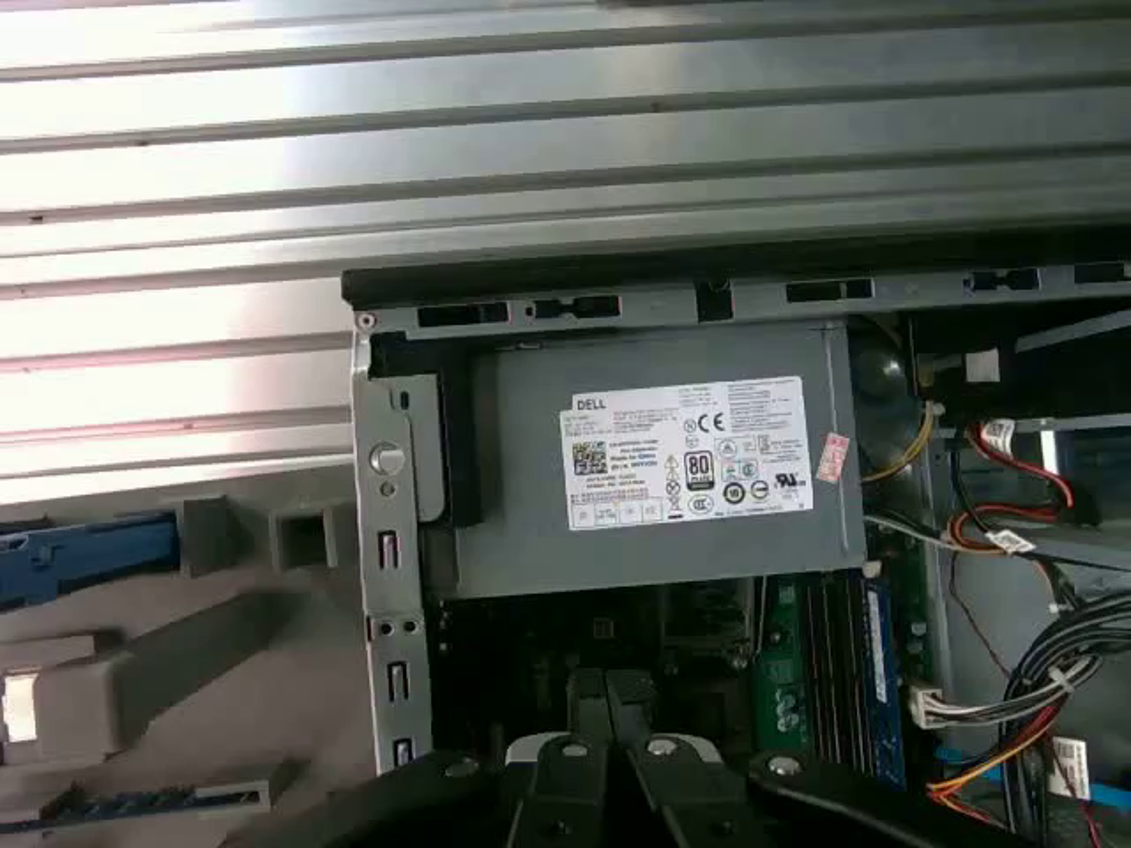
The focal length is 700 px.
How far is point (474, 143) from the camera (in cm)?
38.6
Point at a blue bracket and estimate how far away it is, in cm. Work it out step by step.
Location: (48, 564)
Endpoints: (82, 524), (90, 584)
Size in the image = √((90 − 82)² + (584 − 524)²) = 61 px
True size ≈ 2.3 cm
Depth = focal length × true size / size in the image = 700 × 2.3 / 61 = 26.4 cm
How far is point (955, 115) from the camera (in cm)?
39.3
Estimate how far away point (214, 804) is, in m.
0.336
